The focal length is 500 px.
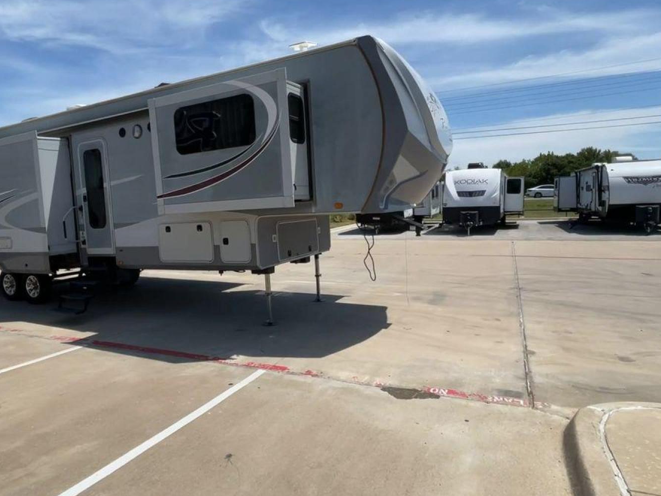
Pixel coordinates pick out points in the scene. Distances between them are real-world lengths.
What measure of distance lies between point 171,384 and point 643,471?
3.89 meters

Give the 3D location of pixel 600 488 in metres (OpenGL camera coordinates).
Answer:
(1.49, -1.34, -2.94)

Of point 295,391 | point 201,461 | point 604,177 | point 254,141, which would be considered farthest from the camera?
point 604,177

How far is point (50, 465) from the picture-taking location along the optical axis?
341 cm

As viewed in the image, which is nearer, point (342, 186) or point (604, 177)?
point (342, 186)

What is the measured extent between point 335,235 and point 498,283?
524 inches

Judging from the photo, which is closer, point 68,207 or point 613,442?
point 613,442

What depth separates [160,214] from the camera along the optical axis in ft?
23.1

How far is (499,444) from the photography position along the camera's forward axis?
3.73 meters

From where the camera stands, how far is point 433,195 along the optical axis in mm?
20351

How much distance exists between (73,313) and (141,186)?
9.04 ft

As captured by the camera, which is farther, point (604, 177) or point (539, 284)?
point (604, 177)

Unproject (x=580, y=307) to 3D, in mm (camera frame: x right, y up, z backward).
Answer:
(3882, -929, -8221)

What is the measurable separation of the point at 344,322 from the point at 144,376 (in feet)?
10.2

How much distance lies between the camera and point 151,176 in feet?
24.3

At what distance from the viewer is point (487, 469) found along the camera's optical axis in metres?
3.41

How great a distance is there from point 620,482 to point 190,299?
7.77 m

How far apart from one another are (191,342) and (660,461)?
5.01 meters

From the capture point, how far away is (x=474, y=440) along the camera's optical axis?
12.4ft

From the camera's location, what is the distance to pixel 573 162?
222 ft

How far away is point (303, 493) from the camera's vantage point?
3119 millimetres

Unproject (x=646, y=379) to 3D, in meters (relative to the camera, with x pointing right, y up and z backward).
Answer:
(2.99, -1.25, -5.07)

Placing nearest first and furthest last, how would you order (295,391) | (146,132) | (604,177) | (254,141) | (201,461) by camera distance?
(201,461) → (295,391) → (254,141) → (146,132) → (604,177)
